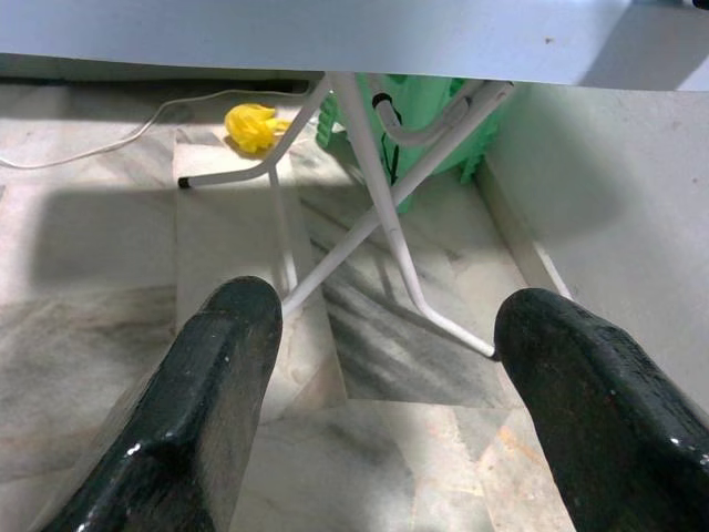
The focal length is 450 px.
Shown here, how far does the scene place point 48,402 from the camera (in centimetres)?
74.5

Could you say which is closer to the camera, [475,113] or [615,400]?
[615,400]

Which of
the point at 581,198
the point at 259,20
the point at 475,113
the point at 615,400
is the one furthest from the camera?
the point at 581,198

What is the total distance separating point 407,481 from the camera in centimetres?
77.3

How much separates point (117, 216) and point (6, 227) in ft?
0.688

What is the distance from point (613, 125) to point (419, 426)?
0.666 m

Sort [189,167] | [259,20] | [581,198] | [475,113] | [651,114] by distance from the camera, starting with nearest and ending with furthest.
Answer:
[259,20], [475,113], [651,114], [581,198], [189,167]

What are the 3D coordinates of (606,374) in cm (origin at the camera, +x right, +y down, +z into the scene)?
(3.6, 1.6, 6.5)

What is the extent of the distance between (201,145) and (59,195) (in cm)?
34.3

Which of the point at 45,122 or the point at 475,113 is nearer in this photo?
the point at 475,113

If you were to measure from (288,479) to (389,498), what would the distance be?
0.566 ft

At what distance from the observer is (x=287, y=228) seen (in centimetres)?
103.2

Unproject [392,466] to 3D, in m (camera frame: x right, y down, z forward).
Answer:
(0.060, 0.352, 0.782)

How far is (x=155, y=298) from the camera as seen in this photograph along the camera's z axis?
2.888ft

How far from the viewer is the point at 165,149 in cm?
112.1

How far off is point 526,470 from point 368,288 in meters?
0.465

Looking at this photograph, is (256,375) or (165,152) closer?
(256,375)

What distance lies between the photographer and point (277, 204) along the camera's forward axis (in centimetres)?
97.5

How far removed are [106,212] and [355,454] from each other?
72.9 centimetres

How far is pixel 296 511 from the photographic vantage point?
0.717m

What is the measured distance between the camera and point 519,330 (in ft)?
0.308

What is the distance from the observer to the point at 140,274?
0.903 metres

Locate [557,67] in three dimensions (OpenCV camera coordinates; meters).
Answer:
(0.101, -0.100, 0.226)
